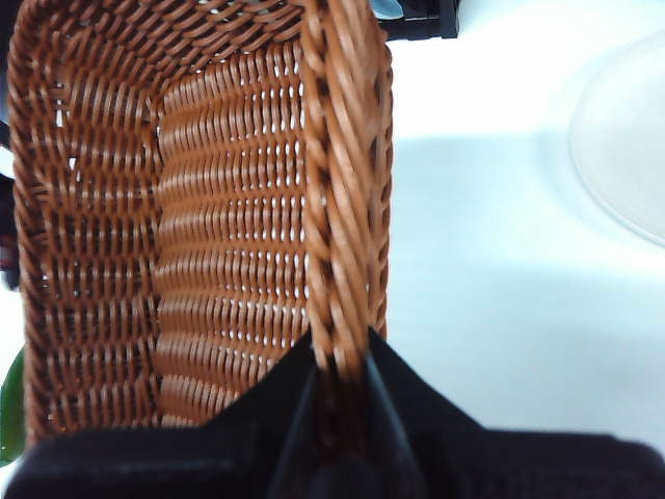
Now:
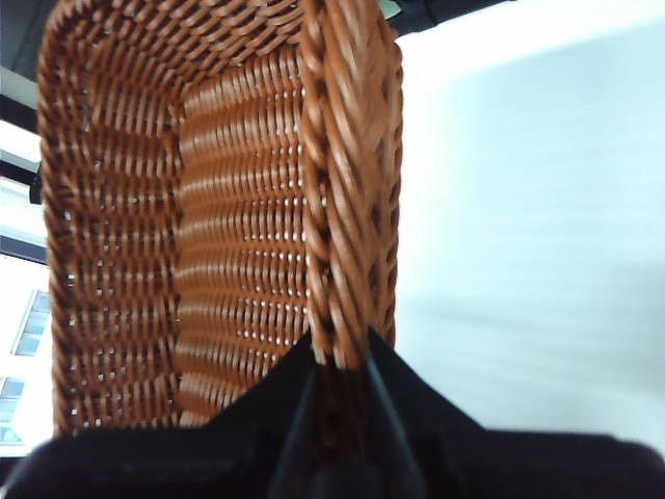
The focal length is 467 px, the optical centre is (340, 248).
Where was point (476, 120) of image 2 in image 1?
hidden
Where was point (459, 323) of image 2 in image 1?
hidden
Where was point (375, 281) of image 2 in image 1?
moved
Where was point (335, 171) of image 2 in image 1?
moved
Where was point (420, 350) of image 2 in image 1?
hidden
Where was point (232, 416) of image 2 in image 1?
on the gripper
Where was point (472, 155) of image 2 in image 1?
hidden
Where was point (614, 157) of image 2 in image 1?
[433, 166]
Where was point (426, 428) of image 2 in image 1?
on the gripper
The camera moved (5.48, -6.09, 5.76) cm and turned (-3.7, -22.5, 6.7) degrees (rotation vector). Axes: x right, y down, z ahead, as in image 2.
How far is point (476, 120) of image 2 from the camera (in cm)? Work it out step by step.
Match in image 1: hidden, so can't triangulate
Depth ~ 38.1 cm
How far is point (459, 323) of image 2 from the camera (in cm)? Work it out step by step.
Match in image 1: hidden, so can't triangulate
Depth ~ 33.3 cm
